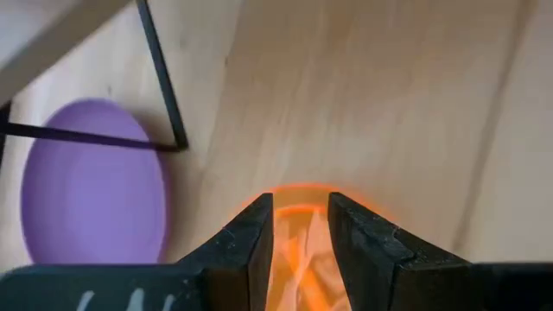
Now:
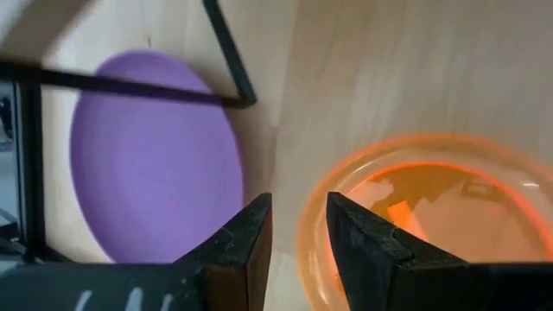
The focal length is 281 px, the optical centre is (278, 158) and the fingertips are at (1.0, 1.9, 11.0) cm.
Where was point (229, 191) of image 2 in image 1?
[154, 233]
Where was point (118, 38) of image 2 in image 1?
[84, 86]
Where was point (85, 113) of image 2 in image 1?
[40, 156]
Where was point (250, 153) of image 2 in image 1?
[179, 193]
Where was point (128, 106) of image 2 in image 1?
[78, 151]
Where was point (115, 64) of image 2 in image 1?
[71, 110]
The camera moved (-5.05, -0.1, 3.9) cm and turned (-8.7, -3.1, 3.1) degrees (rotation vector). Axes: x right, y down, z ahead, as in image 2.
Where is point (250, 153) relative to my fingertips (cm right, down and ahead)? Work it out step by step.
Same point in image 1: (179, 193)
Lens distortion: small
With the camera's turn undone = (179, 193) rotated by (8.7, 3.1, -3.1) degrees = (197, 155)
Shift in x = 197 - 250 = -53 px
Pixels from centre = 197 - 278 = -81 px
Depth = (focal length · move right - pixels from centre · move ahead) / shift = (281 · (-5.05) - (-81) · 3.9) / (-53) = (-1419.05 - (-315.9)) / (-53) = -1103.15 / (-53) = 20.8 cm
Right of the camera = (x - centre x) · depth / focal length = (250 - 278) · 20.8 / 281 = -2.1 cm
Down from the camera = (y - centre y) · depth / focal length = (153 - 158) · 20.8 / 281 = -0.4 cm
Offset = (right, down, depth) - fingertips = (-2.1, -0.4, 20.8) - (1.0, 1.9, 11.0) = (-3.1, -2.3, 9.8) cm
Between the fingers? no
